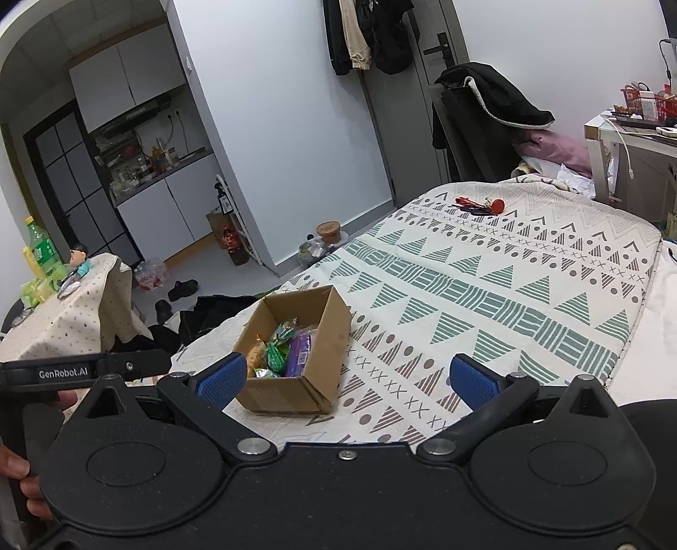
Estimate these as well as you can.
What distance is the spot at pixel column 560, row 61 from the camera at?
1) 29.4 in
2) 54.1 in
1

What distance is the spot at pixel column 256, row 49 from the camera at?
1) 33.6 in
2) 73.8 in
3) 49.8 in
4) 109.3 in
3

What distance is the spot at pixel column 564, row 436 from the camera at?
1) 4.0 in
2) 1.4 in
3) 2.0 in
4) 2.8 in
3

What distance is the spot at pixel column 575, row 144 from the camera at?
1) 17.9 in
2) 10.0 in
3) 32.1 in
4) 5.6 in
3

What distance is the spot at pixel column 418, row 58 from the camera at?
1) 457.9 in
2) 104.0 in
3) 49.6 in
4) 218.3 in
3

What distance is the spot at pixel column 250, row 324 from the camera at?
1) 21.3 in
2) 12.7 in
1

